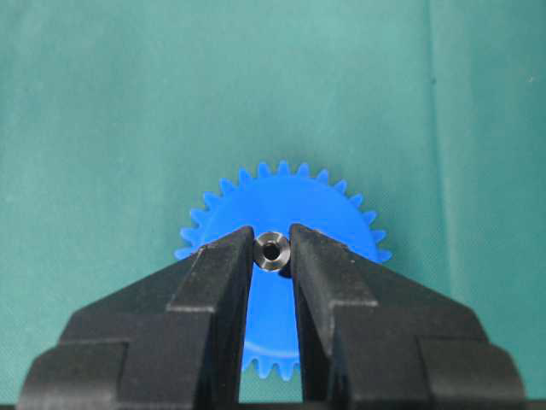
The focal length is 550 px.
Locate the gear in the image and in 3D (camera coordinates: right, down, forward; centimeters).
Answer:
(281, 201), at (0.5, -0.5, 21.7)

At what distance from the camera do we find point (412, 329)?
0.271ft

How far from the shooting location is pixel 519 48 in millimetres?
257

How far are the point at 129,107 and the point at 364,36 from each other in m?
0.11

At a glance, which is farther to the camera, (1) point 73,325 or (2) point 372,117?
(2) point 372,117

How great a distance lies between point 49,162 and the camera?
0.765ft

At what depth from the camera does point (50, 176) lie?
232 millimetres

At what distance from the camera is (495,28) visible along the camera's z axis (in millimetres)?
258

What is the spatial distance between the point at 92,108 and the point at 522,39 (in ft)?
0.65

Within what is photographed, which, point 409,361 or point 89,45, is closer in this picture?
point 409,361

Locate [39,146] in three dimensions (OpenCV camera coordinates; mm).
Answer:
(-97, -28, 234)

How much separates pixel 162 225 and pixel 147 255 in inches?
0.54

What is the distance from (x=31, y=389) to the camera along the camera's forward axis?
0.07 metres

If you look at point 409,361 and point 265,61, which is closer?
point 409,361

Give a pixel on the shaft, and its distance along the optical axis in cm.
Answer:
(273, 251), 16.3 cm

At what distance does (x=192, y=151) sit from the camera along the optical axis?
0.779 feet

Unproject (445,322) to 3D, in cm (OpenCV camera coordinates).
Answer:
(2.7, 1.7, 8.4)

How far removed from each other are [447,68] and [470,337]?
0.20 m

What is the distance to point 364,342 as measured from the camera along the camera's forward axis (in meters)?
0.08
